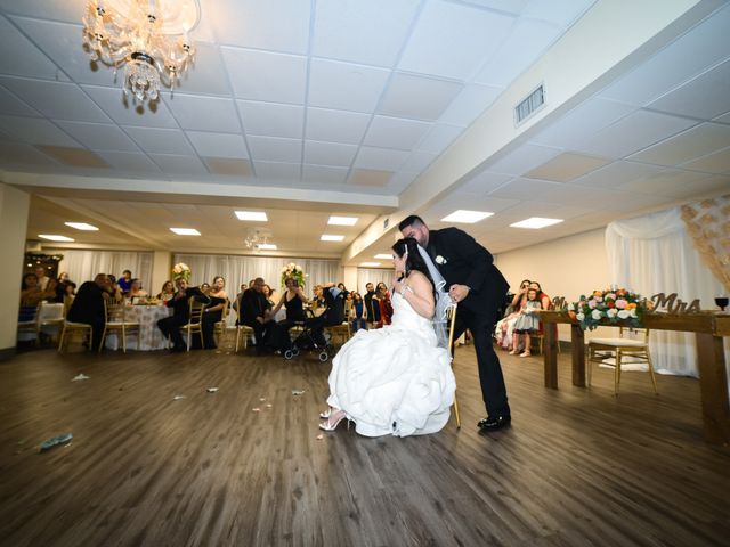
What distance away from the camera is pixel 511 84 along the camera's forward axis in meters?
3.14

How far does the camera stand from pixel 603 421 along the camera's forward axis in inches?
107

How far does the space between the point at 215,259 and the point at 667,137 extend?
44.6 ft

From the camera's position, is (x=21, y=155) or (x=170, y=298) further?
(x=170, y=298)

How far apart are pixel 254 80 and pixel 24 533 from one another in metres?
3.36

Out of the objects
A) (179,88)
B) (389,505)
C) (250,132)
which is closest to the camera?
(389,505)

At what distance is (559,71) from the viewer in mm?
2639

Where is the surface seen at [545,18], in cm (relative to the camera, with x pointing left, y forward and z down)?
(-131, 241, -185)

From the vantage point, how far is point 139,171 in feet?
17.4

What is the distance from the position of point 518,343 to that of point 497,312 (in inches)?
189

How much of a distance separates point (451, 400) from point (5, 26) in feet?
14.3

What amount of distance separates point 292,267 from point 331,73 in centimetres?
451

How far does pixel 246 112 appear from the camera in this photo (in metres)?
3.62

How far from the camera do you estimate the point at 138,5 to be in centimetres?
209

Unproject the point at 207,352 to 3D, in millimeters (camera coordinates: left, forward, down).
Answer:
(2915, 6129, 1463)

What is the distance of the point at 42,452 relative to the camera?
6.36ft

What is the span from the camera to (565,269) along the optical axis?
8.33 metres

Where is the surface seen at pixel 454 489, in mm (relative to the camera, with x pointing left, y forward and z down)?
(-439, 1629, 1060)

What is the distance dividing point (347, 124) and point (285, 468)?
11.3 feet

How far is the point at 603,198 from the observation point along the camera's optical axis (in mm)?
5211

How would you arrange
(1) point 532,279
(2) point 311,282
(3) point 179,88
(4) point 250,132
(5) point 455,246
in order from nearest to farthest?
(5) point 455,246 → (3) point 179,88 → (4) point 250,132 → (1) point 532,279 → (2) point 311,282

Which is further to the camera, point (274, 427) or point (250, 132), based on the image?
point (250, 132)

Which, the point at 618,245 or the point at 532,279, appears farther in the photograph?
the point at 532,279
